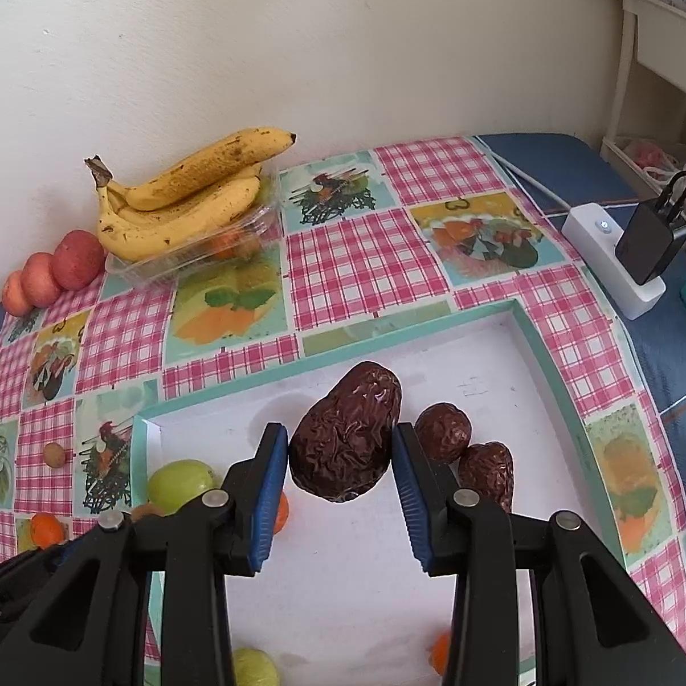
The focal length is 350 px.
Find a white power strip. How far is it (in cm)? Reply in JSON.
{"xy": [592, 230], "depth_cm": 24.0}
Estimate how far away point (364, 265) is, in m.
0.28
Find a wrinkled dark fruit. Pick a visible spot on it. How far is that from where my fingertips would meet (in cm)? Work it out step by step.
Where the fingertips would meet: pixel (338, 439), depth ≈ 12.9 cm
Wrinkled dark fruit: pixel (342, 441), depth ≈ 11.4 cm
Forward = object depth - fingertip depth = 11.4 - 12.9 = -1.5 cm
Right of the fingertips ≈ 0.1 cm
Down from the fingertips ≈ -0.4 cm
Total distance = √(forward² + right² + down²) = √((-1.5)² + 0.1² + (-0.4)²) = 1.6 cm
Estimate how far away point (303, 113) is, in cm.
34.0
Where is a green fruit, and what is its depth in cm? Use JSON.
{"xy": [174, 485], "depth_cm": 18.9}
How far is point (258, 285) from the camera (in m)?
0.30
